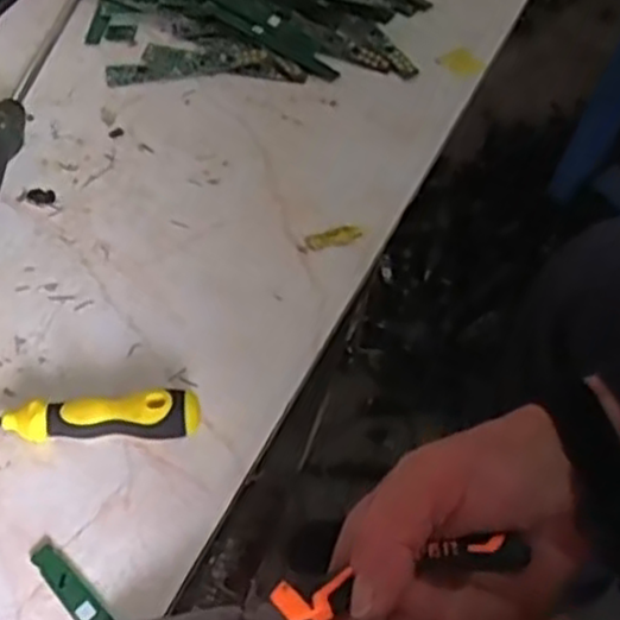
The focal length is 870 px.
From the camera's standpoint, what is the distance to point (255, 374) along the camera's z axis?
0.415 metres

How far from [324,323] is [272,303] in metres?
0.028

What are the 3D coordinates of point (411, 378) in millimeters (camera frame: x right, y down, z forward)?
(104, 71, 908)

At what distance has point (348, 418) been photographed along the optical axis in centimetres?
88.3

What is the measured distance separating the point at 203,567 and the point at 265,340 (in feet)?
0.377

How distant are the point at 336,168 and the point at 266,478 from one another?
19.1 cm

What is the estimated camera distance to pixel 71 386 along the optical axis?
40.4 cm

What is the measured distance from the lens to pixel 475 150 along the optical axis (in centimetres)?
106.7

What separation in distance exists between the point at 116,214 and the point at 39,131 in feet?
0.267

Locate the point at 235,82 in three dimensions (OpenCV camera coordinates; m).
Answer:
(-0.046, -0.138, 0.533)

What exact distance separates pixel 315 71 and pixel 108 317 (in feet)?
0.705

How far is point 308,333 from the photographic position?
0.433m

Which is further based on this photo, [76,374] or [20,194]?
[20,194]

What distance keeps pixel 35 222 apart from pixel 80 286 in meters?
0.053

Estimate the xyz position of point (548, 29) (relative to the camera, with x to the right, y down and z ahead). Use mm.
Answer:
(297, -352, 1133)

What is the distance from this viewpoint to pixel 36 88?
522 millimetres

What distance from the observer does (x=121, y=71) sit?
20.93 inches

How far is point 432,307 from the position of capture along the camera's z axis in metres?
0.941

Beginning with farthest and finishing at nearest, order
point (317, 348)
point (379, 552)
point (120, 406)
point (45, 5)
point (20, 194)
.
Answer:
1. point (45, 5)
2. point (20, 194)
3. point (317, 348)
4. point (120, 406)
5. point (379, 552)

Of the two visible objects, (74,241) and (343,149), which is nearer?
(74,241)

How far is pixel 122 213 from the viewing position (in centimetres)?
46.9

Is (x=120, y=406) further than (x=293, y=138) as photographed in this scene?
No

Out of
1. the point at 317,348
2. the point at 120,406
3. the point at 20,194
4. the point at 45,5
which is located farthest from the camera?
the point at 45,5
